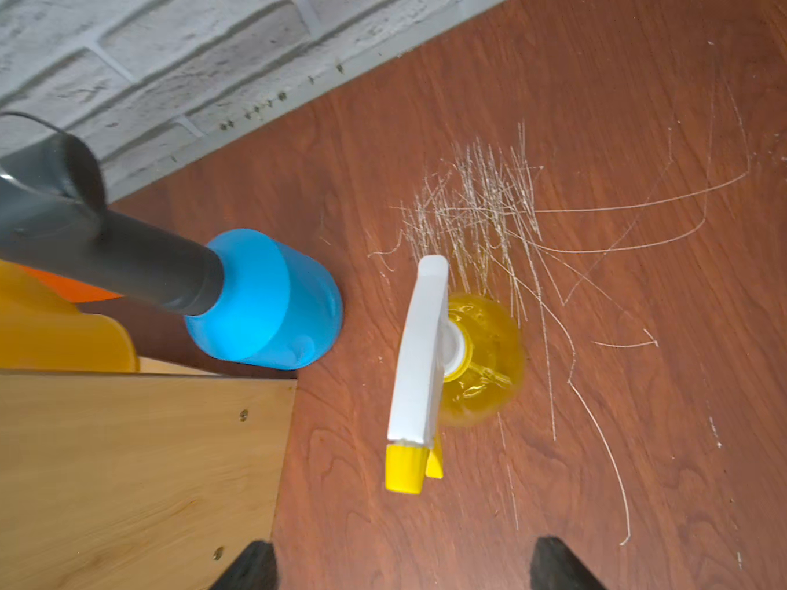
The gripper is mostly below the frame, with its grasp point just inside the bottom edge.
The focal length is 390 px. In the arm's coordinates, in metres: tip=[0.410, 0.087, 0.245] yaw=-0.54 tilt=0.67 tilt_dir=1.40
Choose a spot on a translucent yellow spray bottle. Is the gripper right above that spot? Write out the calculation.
Translucent yellow spray bottle: pixel (459, 367)
Spot straight below the gripper: (490, 455)
Gap right in the picture ≈ -0.002 m
Gap up in the picture ≈ 0.054 m
Picture right, in the arm's axes = (cos(yaw), sin(yaw)) = (cos(-0.54), sin(-0.54)) = (0.858, -0.514)
Picture up, in the arm's axes = (-sin(yaw), cos(yaw)) = (0.514, 0.858)
Move = gap right × picture right + gap up × picture up = -0.002 × (0.858, -0.514) + 0.054 × (0.514, 0.858) = (0.026, 0.047) m
New position = tip + move = (0.410, 0.087) + (0.026, 0.047) = (0.436, 0.134) m
Distance to move = √(0.026² + 0.047²) = 0.054 m
Lined up (within 0.02 m)? 0.054 ≥ 0.02, so no
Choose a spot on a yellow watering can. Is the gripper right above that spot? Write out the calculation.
Yellow watering can: pixel (11, 326)
Spot straight below the gripper: (490, 455)
Gap right in the picture ≈ -0.292 m
Gap up in the picture ≈ 0.083 m
Picture right, in the arm's axes = (cos(yaw), sin(yaw)) = (cos(-0.54), sin(-0.54)) = (0.858, -0.514)
Picture up, in the arm's axes = (-sin(yaw), cos(yaw)) = (0.514, 0.858)
Move = gap right × picture right + gap up × picture up = -0.292 × (0.858, -0.514) + 0.083 × (0.514, 0.858) = (-0.208, 0.221) m
New position = tip + move = (0.410, 0.087) + (-0.208, 0.221) = (0.202, 0.308) m
Distance to move = √((-0.208)² + 0.221²) = 0.303 m
Lined up (within 0.02 m)? 0.303 ≥ 0.02, so no
